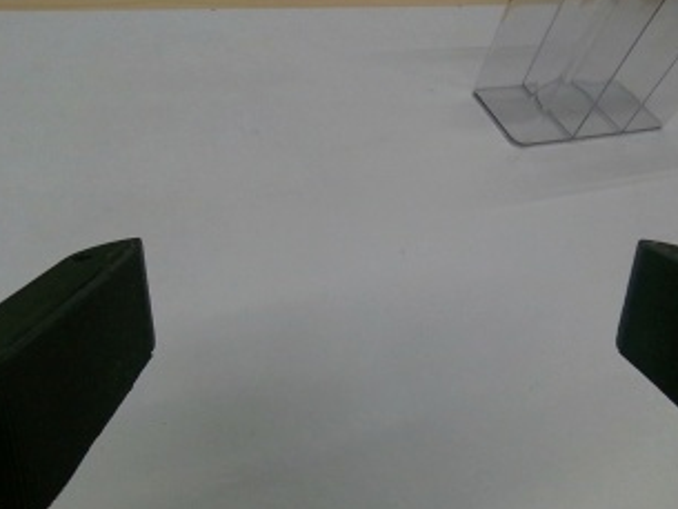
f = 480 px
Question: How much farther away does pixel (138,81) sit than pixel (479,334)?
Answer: approx. 0.072 metres

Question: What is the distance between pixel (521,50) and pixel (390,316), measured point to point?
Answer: approx. 0.182 metres

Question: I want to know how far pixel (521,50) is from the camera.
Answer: approx. 0.274 metres

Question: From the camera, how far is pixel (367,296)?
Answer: approx. 0.209 metres

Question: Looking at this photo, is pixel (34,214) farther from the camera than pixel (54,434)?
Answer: yes

